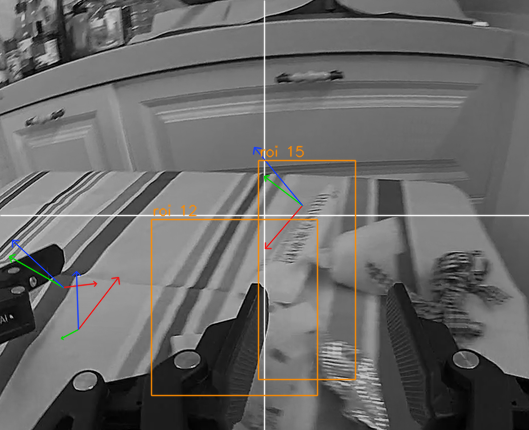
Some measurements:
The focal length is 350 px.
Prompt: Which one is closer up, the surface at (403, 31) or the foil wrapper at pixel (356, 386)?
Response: The foil wrapper at pixel (356, 386), it seems.

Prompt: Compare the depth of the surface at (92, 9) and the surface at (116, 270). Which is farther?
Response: I think the surface at (92, 9).

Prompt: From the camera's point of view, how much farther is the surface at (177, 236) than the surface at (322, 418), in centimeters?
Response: The gap is 17.4 cm.

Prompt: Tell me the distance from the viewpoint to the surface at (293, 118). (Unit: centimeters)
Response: It's 64.4 cm away.

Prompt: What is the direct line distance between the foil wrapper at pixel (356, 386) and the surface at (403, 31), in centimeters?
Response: 57.2 cm

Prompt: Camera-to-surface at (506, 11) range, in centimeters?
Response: Maybe 64.1 cm.

